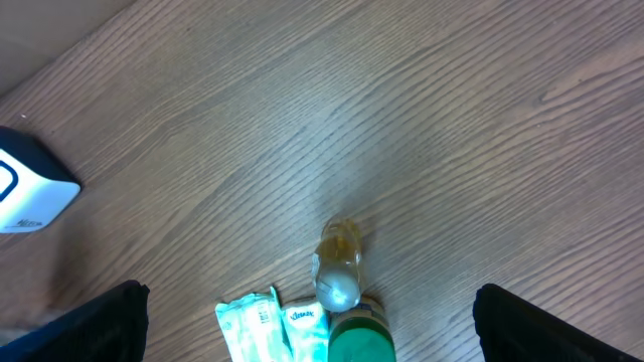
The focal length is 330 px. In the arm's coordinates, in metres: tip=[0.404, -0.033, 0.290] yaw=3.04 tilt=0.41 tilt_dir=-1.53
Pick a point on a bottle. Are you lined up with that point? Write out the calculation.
Bottle: pixel (336, 270)
Spot straight below the gripper: (336, 203)
Error right in the picture ≈ 0.003 m
Error up in the picture ≈ -0.033 m
Picture right, in the arm's axes = (cos(yaw), sin(yaw)) = (cos(3.04), sin(3.04)) = (-0.995, 0.101)
Picture up, in the arm's axes = (-sin(yaw), cos(yaw)) = (-0.101, -0.995)
Move = error right * picture right + error up * picture up = 0.003 * (-0.995, 0.101) + (-0.033) * (-0.101, -0.995) = (0.000, 0.033) m
Goal = tip + move = (0.404, -0.033) + (0.000, 0.033) = (0.404, 0.000) m
Length of the move = sqrt(0.000^2 + 0.033^2) = 0.033 m
Lined up (within 0.02 m)? 0.033 >= 0.02, so no
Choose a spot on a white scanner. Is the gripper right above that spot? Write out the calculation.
White scanner: pixel (38, 186)
Spot straight below the gripper: (336, 203)
Error right in the picture ≈ -0.338 m
Error up in the picture ≈ 0.020 m
Picture right, in the arm's axes = (cos(yaw), sin(yaw)) = (cos(3.04), sin(3.04)) = (-0.995, 0.101)
Picture up, in the arm's axes = (-sin(yaw), cos(yaw)) = (-0.101, -0.995)
Move = error right * picture right + error up * picture up = -0.338 * (-0.995, 0.101) + 0.020 * (-0.101, -0.995) = (0.334, -0.054) m
Goal = tip + move = (0.404, -0.033) + (0.334, -0.054) = (0.738, -0.087) m
Length of the move = sqrt(0.334^2 + (-0.054)^2) = 0.338 m
Lined up (within 0.02 m)? 0.338 >= 0.02, so no
